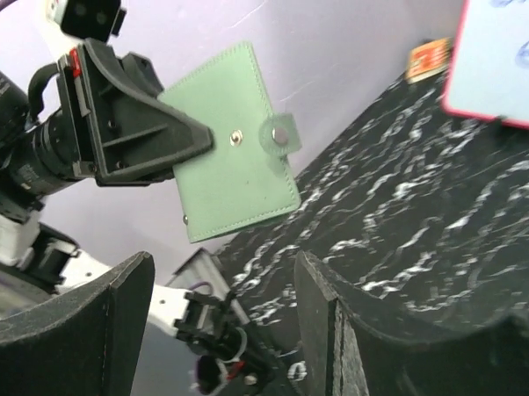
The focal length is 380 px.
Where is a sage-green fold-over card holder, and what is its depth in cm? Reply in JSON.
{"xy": [235, 182], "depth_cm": 22.3}
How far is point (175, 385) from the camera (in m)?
0.722
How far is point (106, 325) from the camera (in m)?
0.095
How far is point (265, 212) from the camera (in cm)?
21.4
